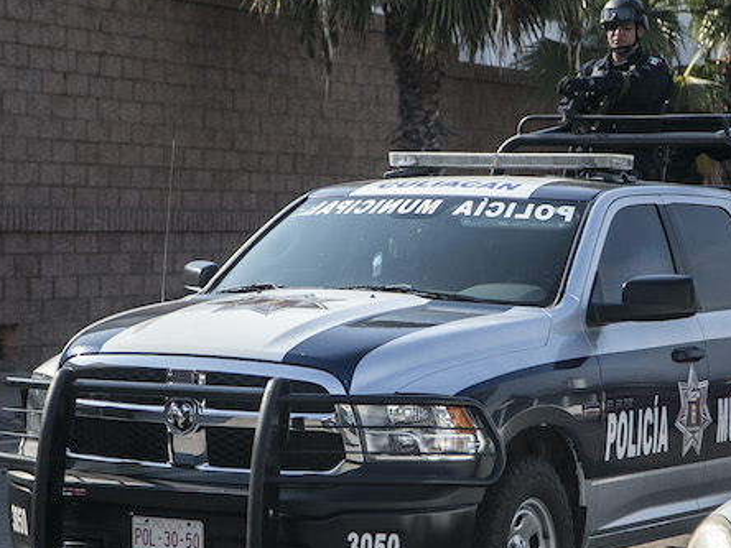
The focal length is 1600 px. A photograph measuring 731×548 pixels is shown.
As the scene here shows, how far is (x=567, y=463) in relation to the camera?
6.15 meters

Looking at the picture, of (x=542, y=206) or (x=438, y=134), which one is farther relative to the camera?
(x=438, y=134)

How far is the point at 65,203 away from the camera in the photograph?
15.7m

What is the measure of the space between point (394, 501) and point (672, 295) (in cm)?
155

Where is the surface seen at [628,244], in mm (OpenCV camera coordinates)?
(1113, -126, 6765)

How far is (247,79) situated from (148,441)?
12.3 m

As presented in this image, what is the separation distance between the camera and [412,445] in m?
5.36

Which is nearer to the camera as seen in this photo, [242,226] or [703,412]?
[703,412]

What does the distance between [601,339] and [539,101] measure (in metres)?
14.8

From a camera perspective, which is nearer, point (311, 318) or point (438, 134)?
point (311, 318)

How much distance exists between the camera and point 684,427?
22.0 feet

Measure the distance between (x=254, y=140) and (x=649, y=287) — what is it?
1182 centimetres

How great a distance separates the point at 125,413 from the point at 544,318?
1.62 meters

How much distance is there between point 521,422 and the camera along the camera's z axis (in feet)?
18.7

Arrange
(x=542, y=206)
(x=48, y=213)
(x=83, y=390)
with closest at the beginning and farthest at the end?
(x=83, y=390) < (x=542, y=206) < (x=48, y=213)

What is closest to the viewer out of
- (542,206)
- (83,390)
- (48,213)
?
(83,390)

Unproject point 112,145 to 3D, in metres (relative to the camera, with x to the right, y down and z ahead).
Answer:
(-2.52, -1.28, 16.10)

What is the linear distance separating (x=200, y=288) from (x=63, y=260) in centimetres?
886

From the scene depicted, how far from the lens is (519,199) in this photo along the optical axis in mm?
6765

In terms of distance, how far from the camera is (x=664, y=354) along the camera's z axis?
6.63 m

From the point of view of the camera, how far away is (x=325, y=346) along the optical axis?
5463 millimetres

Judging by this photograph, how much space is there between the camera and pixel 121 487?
17.8ft

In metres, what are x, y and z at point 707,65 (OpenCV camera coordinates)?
(4.80, -2.94, 22.43)
